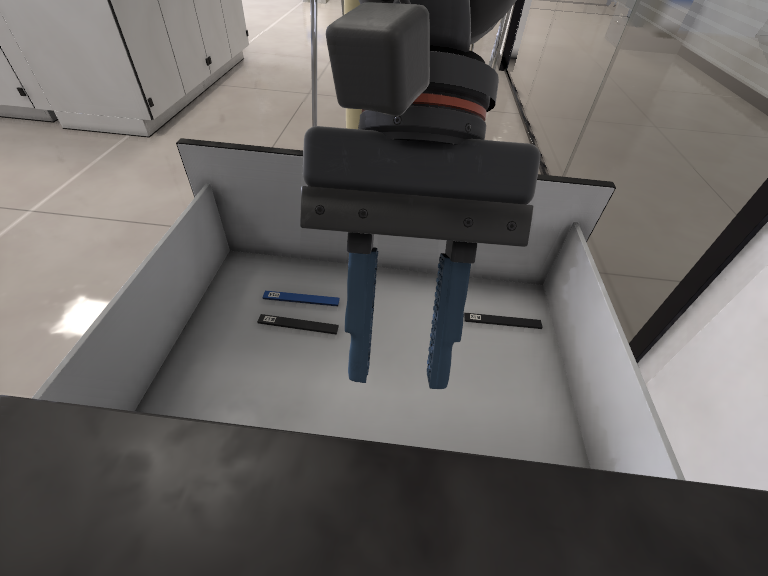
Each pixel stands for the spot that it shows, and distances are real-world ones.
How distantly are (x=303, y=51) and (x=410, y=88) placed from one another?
3.985 m

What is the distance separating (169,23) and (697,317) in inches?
107.70

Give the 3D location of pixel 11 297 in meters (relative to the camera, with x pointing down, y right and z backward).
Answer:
(0.032, -1.271, -1.332)

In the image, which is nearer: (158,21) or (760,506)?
(760,506)

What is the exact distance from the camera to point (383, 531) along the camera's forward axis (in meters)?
0.167

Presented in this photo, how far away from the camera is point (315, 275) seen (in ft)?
1.804

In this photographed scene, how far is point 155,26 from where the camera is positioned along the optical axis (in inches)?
80.32

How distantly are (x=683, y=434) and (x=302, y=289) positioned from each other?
845mm

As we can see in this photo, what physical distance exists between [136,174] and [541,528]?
2263mm

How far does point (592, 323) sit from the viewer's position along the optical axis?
16.09 inches

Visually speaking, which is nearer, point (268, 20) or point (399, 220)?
point (399, 220)

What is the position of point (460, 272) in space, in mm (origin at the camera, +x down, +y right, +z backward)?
(-8, 40, -204)

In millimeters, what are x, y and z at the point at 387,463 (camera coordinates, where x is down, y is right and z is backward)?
(84, 2, -187)

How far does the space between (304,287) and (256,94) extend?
267.5 cm

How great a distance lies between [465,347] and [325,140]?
13.86 inches

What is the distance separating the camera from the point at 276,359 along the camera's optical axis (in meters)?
0.450

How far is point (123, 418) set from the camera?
0.195 m

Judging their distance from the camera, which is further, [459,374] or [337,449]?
[459,374]

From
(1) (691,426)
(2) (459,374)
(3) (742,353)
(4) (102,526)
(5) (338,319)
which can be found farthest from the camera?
(1) (691,426)

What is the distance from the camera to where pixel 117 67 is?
1.935 metres

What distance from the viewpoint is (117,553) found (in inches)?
6.16

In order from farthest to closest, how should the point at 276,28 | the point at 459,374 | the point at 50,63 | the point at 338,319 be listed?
the point at 276,28
the point at 50,63
the point at 338,319
the point at 459,374

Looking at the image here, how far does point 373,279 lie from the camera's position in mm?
207
